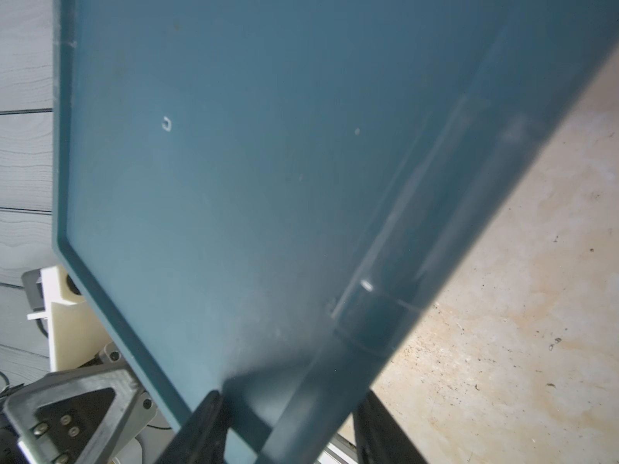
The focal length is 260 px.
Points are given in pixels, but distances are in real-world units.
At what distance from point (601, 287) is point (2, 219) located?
2.759 feet

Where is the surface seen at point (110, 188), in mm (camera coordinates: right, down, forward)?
(-94, -19, 117)

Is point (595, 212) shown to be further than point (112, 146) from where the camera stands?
Yes

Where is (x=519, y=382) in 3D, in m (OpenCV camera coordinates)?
(0.178, 0.120, 0.231)

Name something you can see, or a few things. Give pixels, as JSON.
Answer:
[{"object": "side wall", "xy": [344, 371]}]

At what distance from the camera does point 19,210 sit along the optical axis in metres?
0.446

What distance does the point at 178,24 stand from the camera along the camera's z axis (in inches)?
3.23

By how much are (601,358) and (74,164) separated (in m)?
0.371

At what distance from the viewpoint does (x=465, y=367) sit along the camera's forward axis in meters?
0.250

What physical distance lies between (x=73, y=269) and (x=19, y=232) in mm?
521

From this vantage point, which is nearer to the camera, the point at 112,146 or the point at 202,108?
the point at 202,108

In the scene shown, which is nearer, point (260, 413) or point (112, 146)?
point (260, 413)

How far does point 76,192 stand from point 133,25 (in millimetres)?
92

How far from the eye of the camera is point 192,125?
0.083 meters

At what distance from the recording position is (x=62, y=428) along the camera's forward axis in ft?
0.445

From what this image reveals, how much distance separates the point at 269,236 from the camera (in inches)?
2.81

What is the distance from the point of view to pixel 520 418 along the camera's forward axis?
233 millimetres

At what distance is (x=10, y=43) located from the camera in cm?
38.9
